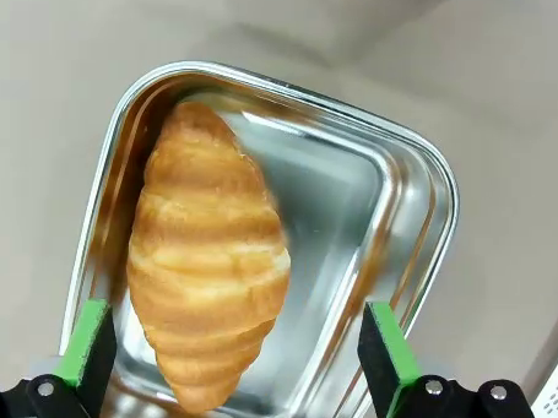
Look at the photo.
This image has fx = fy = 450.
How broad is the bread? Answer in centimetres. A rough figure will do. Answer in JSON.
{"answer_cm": 7}
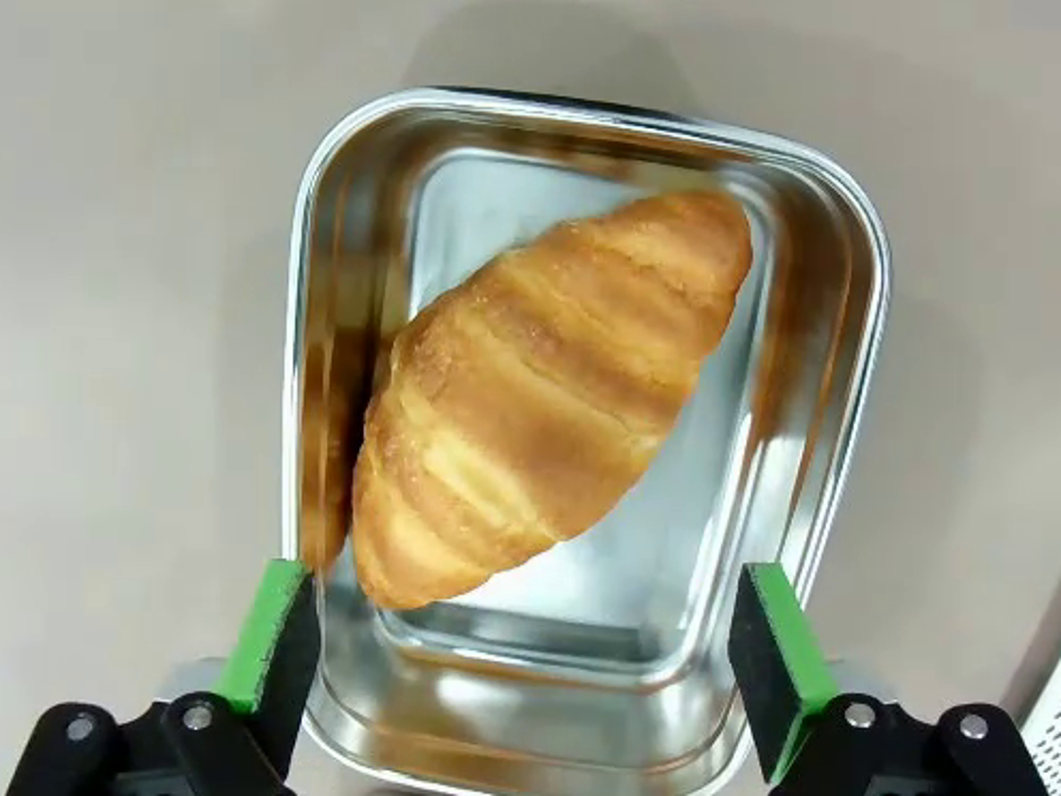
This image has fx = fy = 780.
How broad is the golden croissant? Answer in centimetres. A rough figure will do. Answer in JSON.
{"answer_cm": 7}
